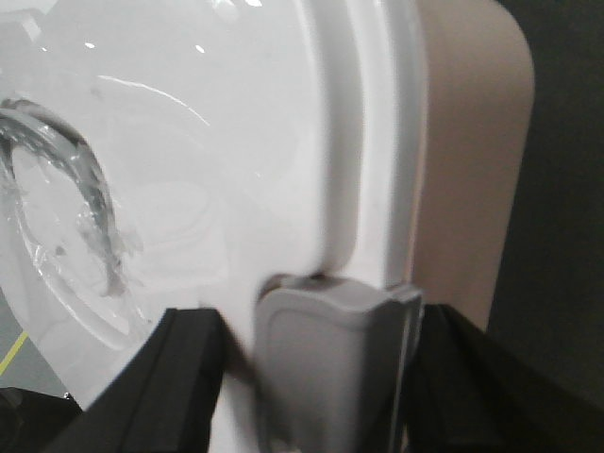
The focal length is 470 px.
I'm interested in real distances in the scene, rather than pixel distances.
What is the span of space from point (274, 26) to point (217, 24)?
0.043 feet

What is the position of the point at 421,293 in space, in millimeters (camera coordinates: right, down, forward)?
(24, 17, 95)

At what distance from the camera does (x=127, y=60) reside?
0.345 ft

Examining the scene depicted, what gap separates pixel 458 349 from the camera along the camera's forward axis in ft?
0.296

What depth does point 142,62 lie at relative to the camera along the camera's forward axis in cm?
10.2

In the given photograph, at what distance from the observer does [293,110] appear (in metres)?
0.081

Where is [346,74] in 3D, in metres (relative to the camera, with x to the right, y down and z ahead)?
(0.007, -0.022, 0.077)

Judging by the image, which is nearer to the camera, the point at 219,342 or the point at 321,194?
the point at 321,194

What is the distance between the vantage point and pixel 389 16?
75mm

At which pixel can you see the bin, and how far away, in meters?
(189, 142), 0.102 meters

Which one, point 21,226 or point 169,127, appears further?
point 21,226

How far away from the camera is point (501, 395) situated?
0.248 feet

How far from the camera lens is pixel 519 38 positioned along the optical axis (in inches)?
4.03

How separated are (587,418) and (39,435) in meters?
0.474

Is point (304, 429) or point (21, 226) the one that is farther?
point (21, 226)

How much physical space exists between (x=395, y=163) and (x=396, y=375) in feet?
0.138

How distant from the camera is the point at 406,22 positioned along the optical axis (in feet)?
0.251
